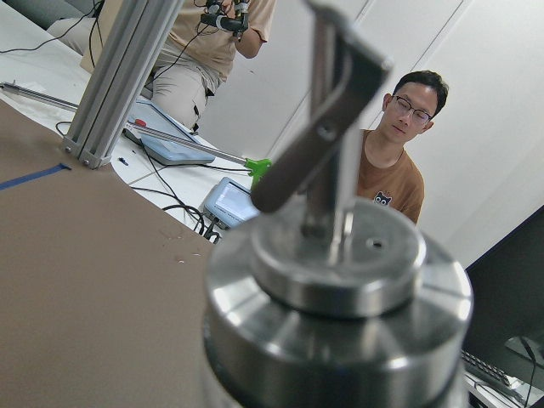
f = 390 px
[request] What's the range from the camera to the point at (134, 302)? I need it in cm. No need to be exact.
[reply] 44 cm
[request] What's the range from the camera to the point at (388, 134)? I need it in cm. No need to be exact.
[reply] 141 cm
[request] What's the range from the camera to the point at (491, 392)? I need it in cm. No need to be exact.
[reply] 96 cm
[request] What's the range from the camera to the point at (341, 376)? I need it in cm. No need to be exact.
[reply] 12 cm
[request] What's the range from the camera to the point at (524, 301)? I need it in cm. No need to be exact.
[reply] 68 cm
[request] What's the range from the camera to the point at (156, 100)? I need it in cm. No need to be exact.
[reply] 133 cm
